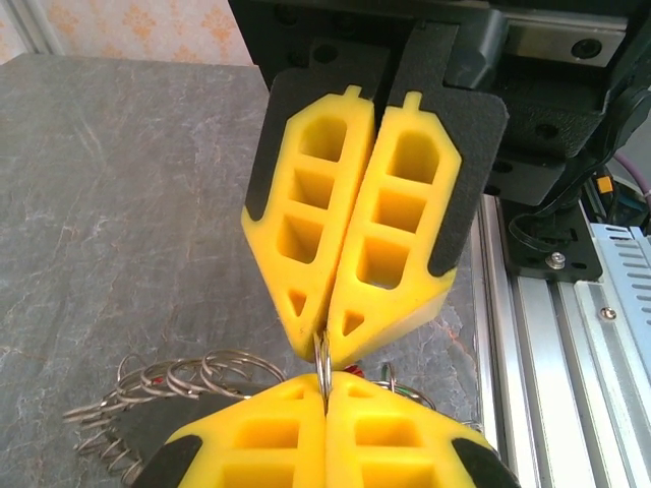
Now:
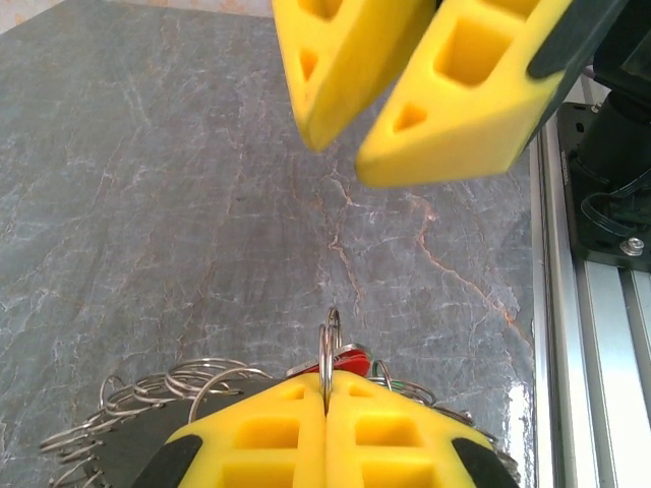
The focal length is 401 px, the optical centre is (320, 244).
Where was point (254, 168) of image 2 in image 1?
[212, 211]
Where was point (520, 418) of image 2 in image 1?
hidden
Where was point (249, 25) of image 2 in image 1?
[202, 73]
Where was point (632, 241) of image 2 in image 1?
[555, 256]
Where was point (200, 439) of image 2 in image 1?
on the gripper
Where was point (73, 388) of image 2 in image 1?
[39, 444]
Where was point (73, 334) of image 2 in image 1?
[38, 390]
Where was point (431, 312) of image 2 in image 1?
hidden
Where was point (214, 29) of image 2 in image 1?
[168, 79]
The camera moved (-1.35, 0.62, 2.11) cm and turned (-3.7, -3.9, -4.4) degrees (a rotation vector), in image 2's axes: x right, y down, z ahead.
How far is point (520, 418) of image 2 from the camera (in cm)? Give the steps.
In image 1: hidden, so can't triangulate
Estimated depth ≈ 21.7 cm
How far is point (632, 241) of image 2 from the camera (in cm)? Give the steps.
In image 1: (555, 256)
Lens distortion: small
Without the rotation = (555, 256) rotated by (3.7, 3.9, 4.4) degrees = (592, 250)
Disparity in x = 592 - 632 = -40 px
Pixels from centre = 592 - 320 = 272 px
Depth = (focal length × move right - pixels from centre × move ahead) / disparity = (401 × (-1.35) - 272 × 2.11) / (-40) = (-541.35 - 573.92) / (-40) = -1115.27 / (-40) = 27.9 cm
